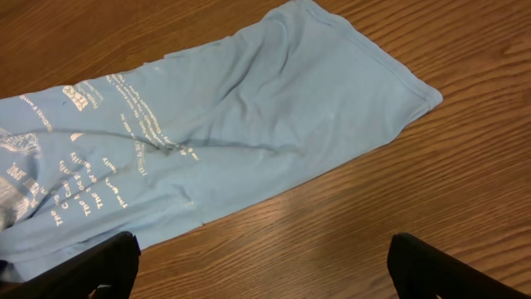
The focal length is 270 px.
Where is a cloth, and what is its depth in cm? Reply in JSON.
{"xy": [144, 149], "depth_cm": 34.2}
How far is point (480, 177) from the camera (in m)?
0.269
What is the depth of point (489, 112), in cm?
27.5
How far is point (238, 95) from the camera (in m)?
0.328
